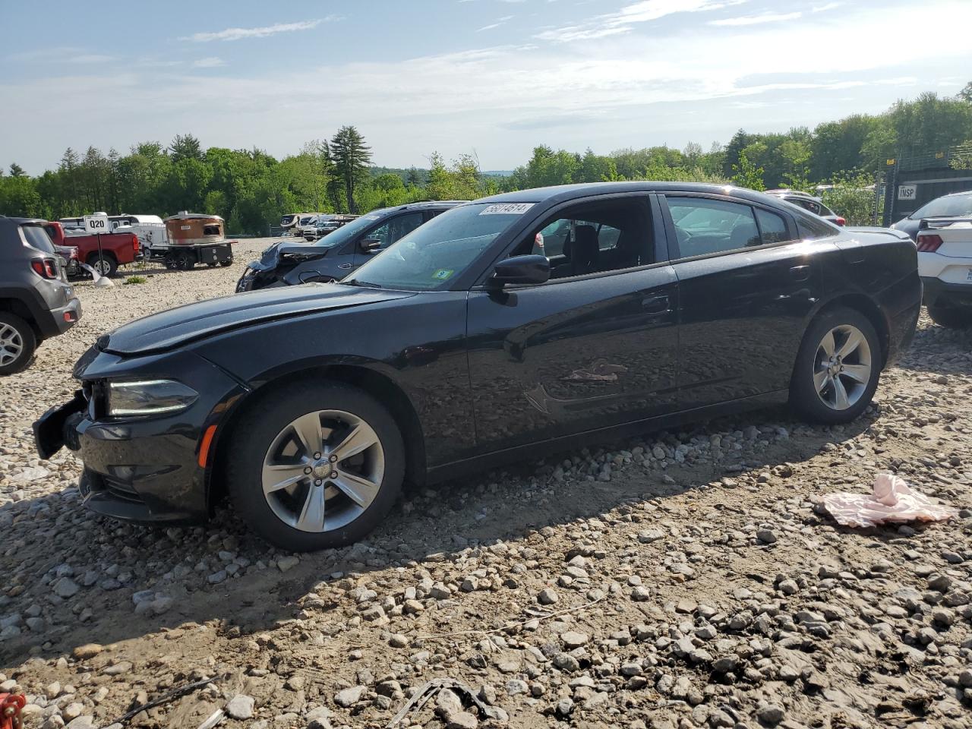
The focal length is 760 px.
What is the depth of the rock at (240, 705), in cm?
248.0
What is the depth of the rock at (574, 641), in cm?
280.1
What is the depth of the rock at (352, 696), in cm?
251.8
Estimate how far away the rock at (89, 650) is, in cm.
286.7
